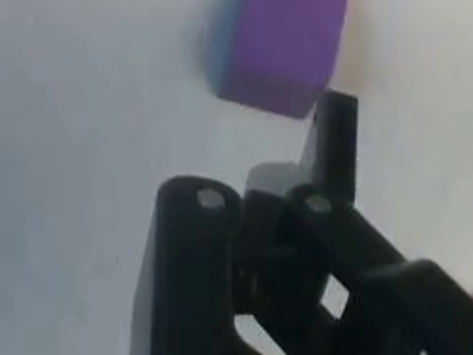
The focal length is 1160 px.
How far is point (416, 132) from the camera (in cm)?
37.6
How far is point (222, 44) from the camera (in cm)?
35.4
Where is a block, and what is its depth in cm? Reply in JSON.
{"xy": [283, 46], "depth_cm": 32.8}
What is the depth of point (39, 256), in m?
0.403
